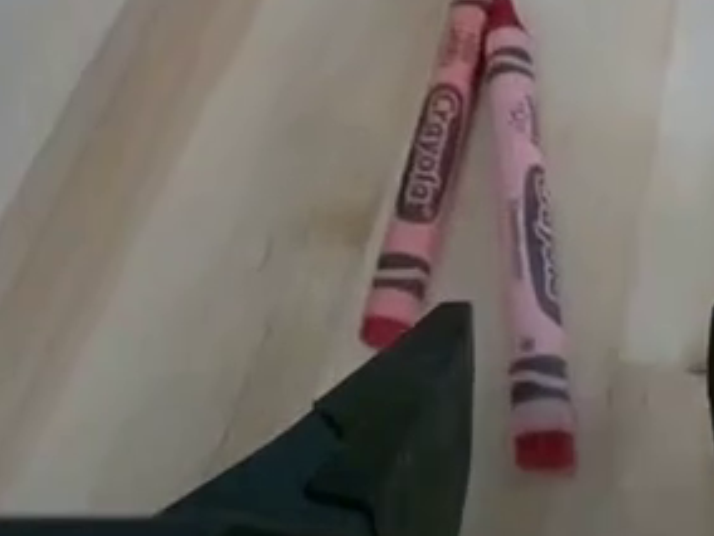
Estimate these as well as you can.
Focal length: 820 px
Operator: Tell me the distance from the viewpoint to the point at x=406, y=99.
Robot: That's 156 millimeters.
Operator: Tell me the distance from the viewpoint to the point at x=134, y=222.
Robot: That's 161 millimeters.
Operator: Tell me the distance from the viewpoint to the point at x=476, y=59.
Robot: That's 150 millimeters.
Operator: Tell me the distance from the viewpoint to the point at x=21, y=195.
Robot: That's 174 millimeters.
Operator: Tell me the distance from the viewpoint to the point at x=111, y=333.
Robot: That's 151 millimeters.
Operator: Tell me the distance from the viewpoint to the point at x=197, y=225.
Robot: That's 156 millimeters.
